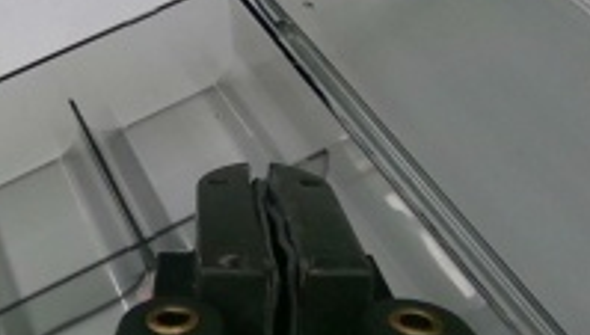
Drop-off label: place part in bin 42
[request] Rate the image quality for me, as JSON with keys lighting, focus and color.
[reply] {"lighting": "dim and fairly even", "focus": "soft, slightly blurry", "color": "muted, mostly grey"}
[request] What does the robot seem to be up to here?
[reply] It seems to be positioned over a clear compartment box, but the exact task isn't clear from this one frame.
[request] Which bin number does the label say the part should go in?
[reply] Bin 42
[request] Guess how far the dividers seen at (102, 182) is from the lens. (Unit: centimeters) Answer in JSON.
[reply] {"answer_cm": 21.2}
[request] How far is the point seen at (526, 96) away from the dividers seen at (102, 182)? (Unit: centimeters) Answer in JSON.
[reply] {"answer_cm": 14.7}
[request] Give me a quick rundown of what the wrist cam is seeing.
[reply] A dark two-jaw gripper with brass-coloured inserts sits at the bottom of the frame, over a clear plastic container split into compartments. The compartments in view look empty, and the surroundings are plain pale grey.
